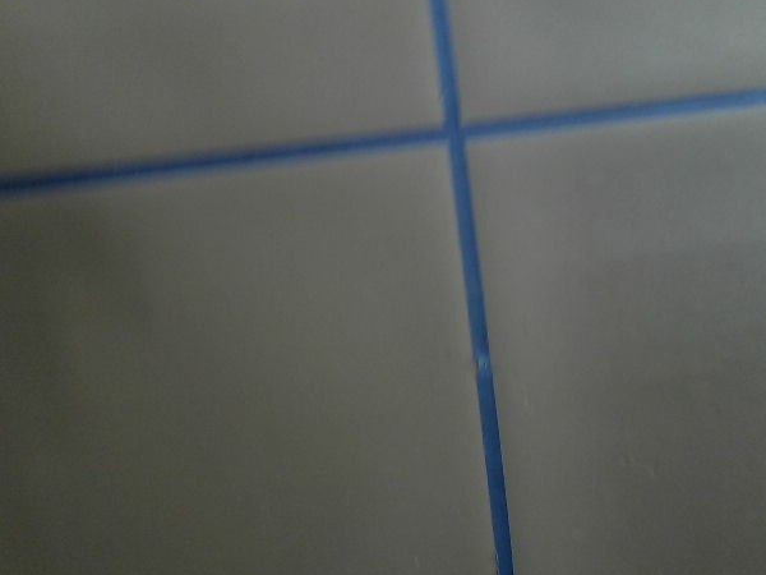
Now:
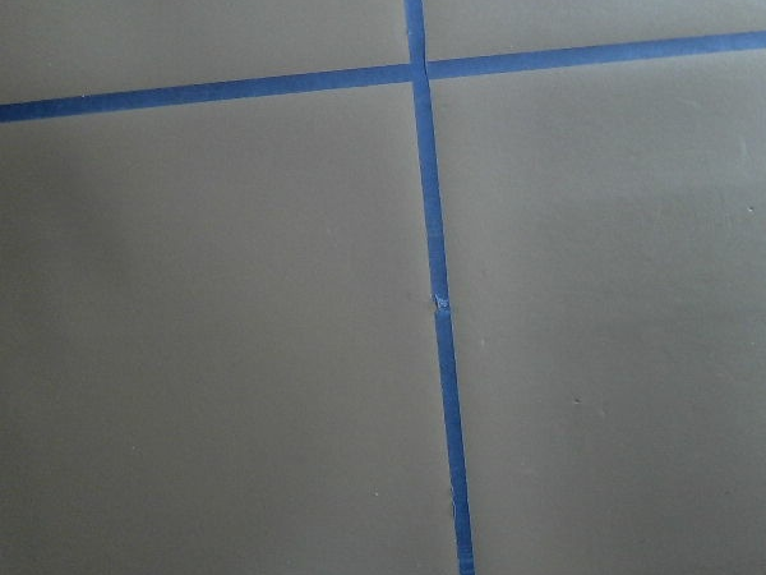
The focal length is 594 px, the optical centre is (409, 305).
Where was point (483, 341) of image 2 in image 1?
[525, 402]
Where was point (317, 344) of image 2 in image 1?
[356, 407]
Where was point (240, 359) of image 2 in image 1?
[278, 424]
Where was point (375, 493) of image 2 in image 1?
[418, 562]
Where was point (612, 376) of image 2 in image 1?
[660, 435]
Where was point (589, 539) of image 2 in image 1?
out of view
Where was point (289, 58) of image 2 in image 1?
[326, 123]
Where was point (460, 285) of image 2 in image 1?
[500, 344]
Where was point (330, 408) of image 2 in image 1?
[369, 473]
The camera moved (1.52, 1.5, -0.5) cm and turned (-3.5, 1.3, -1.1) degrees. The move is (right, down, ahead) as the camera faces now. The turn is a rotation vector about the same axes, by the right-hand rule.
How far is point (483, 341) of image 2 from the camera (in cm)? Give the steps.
Match in image 1: (525, 402)
Lens distortion: small
With the camera's turn undone = (525, 402) rotated by (3.5, -1.3, 1.1) degrees = (509, 367)
Shift in x = 509 - 483 = 26 px
Pixels from centre = 509 - 409 = 100 px
Depth = (focal length · move right - pixels from centre · move ahead) / shift = (594 · 1.52 - 100 · (-0.5)) / 26 = (902.88 - (-50)) / 26 = 952.88 / 26 = 36.6 cm
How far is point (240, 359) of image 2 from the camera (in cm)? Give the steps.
Match in image 1: (278, 424)
Lens distortion: small
With the camera's turn undone = (278, 424) rotated by (3.5, -1.3, 1.1) degrees = (263, 385)
Shift in y = 385 - 359 = 26 px
Pixels from centre = 385 - 305 = 80 px
Depth = (focal length · move down - pixels from centre · move ahead) / shift = (594 · 1.5 - 80 · (-0.5)) / 26 = (891 - (-40)) / 26 = 931 / 26 = 35.8 cm
